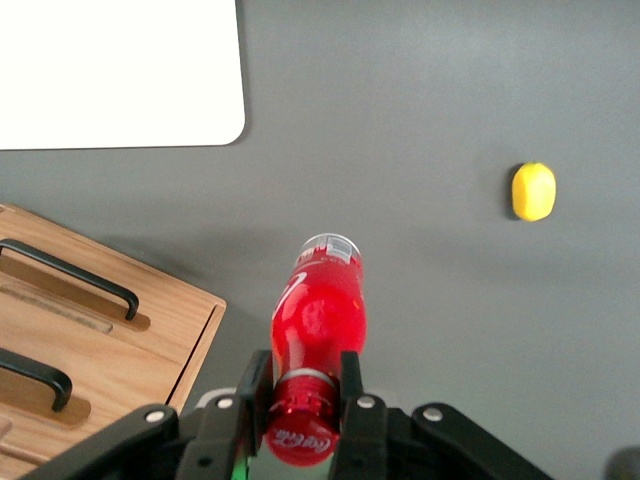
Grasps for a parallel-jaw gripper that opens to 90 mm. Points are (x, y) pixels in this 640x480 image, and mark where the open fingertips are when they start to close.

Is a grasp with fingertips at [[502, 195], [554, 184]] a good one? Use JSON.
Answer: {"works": true}

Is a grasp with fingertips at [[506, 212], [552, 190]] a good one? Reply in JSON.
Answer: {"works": true}

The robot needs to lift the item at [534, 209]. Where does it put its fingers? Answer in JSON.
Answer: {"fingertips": [[497, 194], [558, 187]]}

